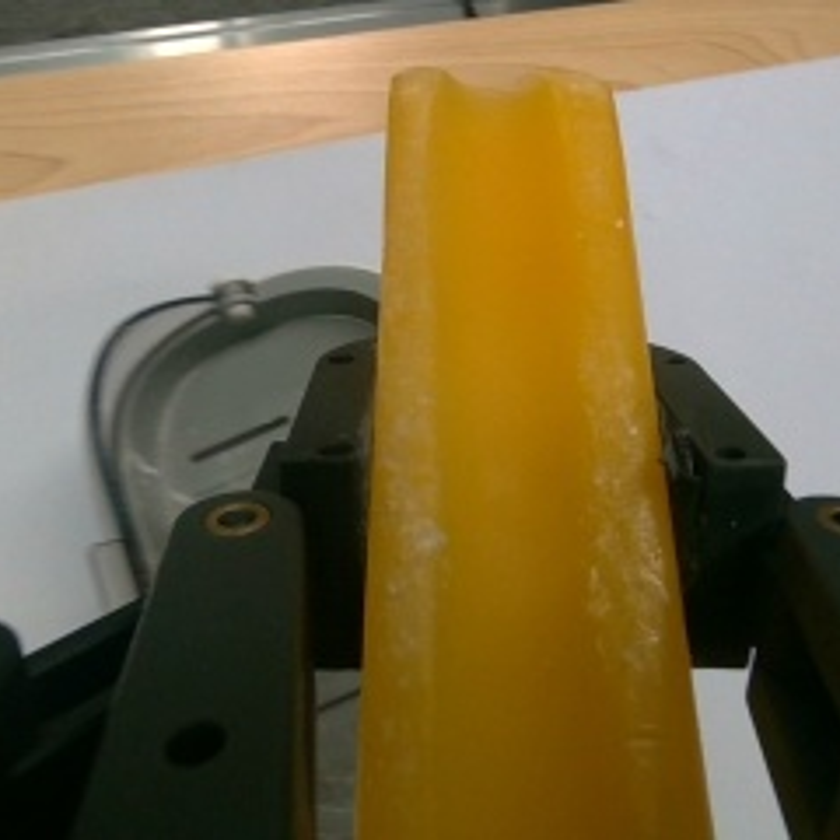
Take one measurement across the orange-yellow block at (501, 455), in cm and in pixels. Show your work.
Actual span ≈ 3.1 cm
Opposite edges: (372, 455), (659, 455)
Apparent span = 659 - 372 = 287 px
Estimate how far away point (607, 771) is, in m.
0.07
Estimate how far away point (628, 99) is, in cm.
28.9
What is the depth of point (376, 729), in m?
0.07
